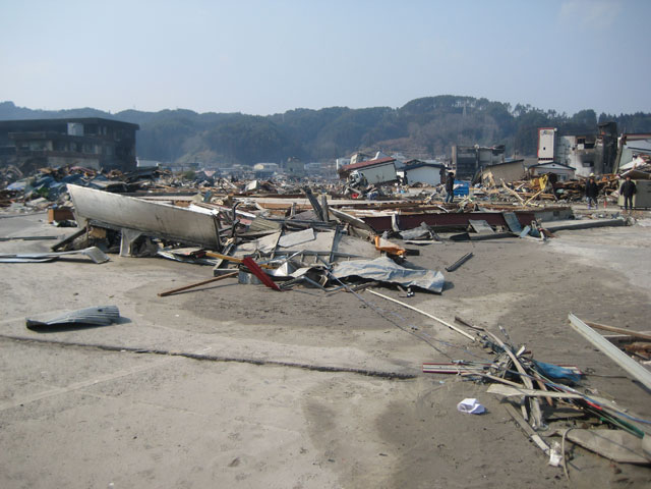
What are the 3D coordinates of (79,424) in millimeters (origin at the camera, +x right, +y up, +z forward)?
(-1797, -1313, 3523)

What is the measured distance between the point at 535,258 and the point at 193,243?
24.1 ft

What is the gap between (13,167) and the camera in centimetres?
4162

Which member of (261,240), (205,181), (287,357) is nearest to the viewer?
(287,357)

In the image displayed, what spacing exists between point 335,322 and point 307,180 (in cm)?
5430

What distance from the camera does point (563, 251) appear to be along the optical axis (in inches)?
445

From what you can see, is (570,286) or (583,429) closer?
(583,429)

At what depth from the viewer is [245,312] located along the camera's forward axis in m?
6.59

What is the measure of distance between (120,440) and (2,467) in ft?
2.24

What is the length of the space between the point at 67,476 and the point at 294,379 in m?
1.95

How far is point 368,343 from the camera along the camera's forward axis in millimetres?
5457

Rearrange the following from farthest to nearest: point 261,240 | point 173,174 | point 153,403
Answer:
point 173,174
point 261,240
point 153,403

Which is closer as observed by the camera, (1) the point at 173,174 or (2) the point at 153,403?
(2) the point at 153,403

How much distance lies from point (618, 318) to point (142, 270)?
772cm

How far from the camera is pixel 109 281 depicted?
7.99 metres

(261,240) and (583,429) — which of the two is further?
(261,240)

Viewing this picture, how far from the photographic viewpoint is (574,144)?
46.0 m

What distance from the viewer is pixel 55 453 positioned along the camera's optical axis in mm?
3176

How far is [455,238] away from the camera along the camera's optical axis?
13.2m

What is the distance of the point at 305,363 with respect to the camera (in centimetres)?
476

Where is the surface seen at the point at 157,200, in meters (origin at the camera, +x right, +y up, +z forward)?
(-6.15, 1.62, 17.61)

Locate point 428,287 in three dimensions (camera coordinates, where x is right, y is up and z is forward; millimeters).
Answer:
(1652, -692, 7707)

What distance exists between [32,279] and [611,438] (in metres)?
8.09
